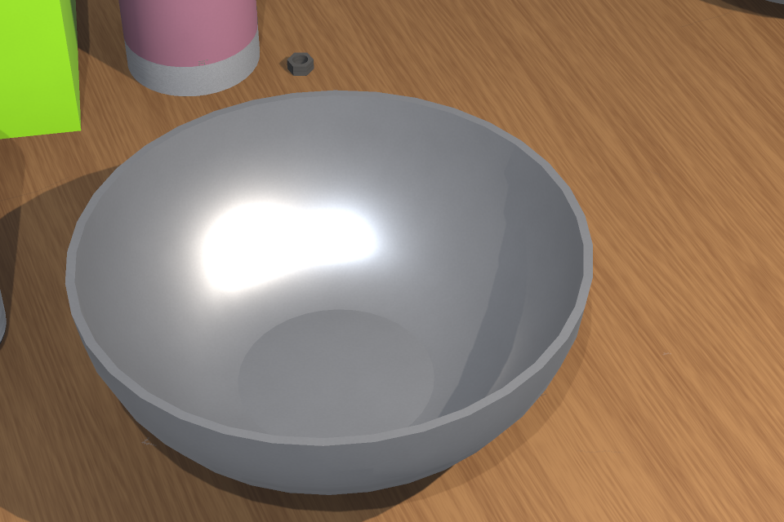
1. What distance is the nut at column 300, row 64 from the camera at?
75.4 cm.
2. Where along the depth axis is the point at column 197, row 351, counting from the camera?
61.8 cm.
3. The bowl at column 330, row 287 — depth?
64.5 cm.
